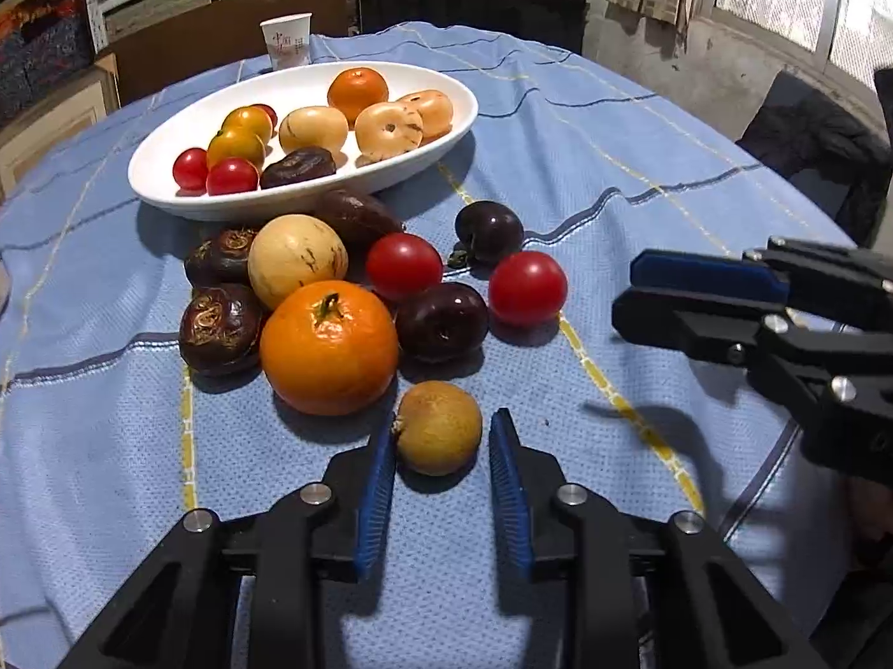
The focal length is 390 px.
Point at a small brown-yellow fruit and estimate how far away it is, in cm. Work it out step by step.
Position in the image: (439, 421)
Edge pixels: (422, 473), (452, 385)
Apparent size = sqrt((452 - 422)^2 + (473 - 385)^2) = 93 px
Physical size: about 2.7 cm
Distance = focal length * physical size / apparent size = 390 * 2.7 / 93 = 11.3 cm
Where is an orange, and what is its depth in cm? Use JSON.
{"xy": [328, 344], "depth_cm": 10.9}
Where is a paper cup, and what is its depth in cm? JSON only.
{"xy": [286, 36], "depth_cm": 38.6}
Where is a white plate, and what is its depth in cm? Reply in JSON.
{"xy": [293, 88], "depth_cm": 30.4}
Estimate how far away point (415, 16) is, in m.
2.115
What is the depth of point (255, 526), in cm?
6.9
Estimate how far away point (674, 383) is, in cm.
13.5
